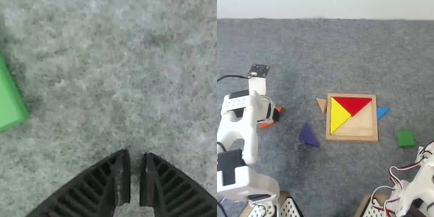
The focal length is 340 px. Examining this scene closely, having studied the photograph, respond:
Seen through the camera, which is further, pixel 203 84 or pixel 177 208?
pixel 203 84

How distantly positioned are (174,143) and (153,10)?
47 mm

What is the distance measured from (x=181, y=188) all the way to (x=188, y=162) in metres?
0.022

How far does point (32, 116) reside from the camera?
0.393 feet

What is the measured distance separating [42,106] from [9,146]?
1.8 centimetres

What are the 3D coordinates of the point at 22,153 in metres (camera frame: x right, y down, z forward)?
(-0.029, 0.015, 0.121)

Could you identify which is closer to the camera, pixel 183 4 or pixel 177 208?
pixel 177 208

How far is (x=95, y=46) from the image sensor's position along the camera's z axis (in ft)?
0.383

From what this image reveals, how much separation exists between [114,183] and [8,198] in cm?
4.1

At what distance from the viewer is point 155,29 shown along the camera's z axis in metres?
0.116

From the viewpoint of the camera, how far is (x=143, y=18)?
11.5cm

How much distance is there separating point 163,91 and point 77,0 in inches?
1.65

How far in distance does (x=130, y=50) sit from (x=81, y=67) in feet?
0.057

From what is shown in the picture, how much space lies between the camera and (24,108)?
0.366 feet

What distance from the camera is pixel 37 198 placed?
12.3 centimetres

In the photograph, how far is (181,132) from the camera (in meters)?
0.120

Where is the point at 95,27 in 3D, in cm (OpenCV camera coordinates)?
(-0.5, -2.7, 11.6)

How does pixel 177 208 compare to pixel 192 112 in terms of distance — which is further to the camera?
pixel 192 112

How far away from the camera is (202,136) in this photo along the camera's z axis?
0.120m

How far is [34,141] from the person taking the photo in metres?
0.121

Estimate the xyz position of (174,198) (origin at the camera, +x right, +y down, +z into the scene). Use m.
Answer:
(0.019, 0.027, 0.101)
